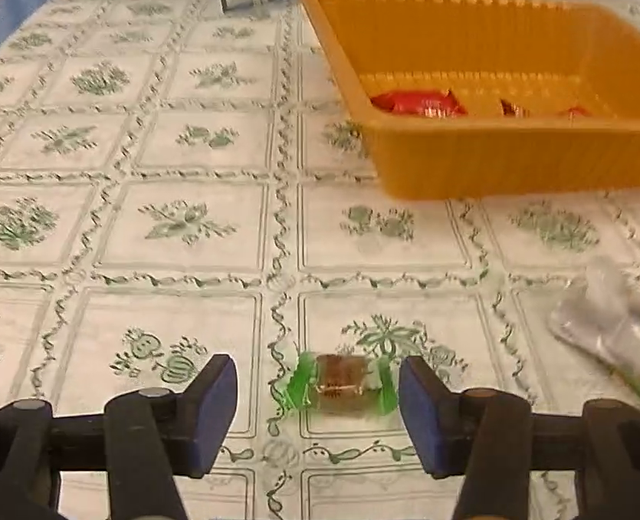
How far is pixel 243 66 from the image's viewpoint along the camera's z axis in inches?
16.85

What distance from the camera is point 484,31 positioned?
1.369ft

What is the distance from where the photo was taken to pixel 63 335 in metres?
0.233

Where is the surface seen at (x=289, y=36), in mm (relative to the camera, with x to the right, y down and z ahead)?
(-27, -195, 474)

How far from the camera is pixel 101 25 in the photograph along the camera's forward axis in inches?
19.55

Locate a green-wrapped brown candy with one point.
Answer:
[341,386]

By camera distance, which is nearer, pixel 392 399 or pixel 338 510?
pixel 338 510

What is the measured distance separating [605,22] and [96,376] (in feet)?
1.490

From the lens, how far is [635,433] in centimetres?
8.1

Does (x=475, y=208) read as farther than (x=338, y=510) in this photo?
Yes

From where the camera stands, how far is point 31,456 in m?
0.075

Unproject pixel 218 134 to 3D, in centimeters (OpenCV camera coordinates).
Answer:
(-6.5, -7.9, 35.5)

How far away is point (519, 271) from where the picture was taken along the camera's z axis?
0.897 feet

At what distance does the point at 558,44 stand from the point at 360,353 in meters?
0.346

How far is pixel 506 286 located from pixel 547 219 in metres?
0.064

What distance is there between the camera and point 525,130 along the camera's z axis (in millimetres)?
258

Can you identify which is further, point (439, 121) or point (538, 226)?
point (538, 226)

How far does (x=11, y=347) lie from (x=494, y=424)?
0.214m
